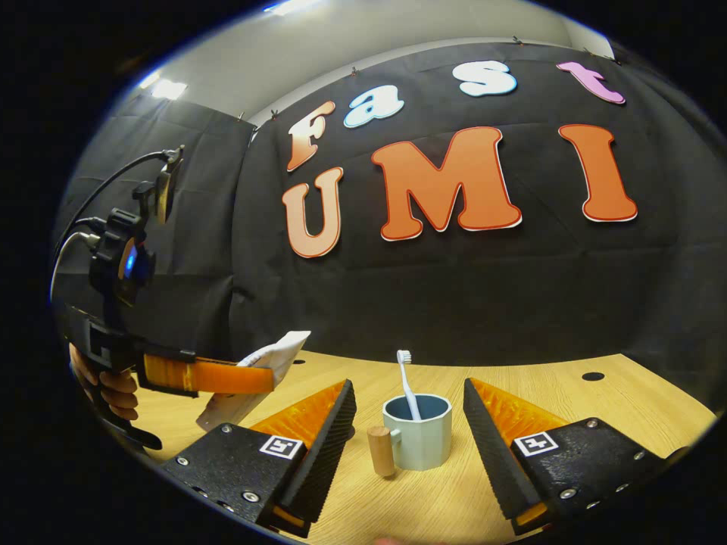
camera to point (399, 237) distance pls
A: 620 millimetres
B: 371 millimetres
A

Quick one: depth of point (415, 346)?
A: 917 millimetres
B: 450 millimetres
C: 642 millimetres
C

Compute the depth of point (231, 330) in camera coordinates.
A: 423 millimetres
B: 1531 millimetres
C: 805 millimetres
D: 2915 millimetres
C

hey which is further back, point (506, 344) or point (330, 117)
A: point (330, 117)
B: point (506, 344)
A

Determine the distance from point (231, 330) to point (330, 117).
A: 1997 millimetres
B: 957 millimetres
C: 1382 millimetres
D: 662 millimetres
B

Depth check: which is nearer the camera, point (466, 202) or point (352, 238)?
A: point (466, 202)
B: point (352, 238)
A

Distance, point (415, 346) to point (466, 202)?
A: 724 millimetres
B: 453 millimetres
B

